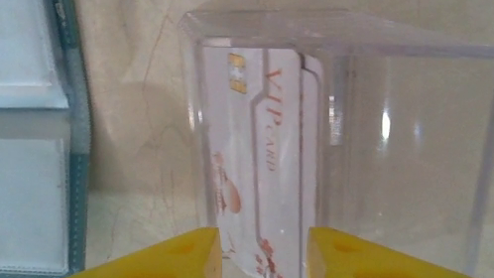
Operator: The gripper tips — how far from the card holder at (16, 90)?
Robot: 11.3 centimeters
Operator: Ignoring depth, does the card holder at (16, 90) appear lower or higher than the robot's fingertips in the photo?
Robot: higher
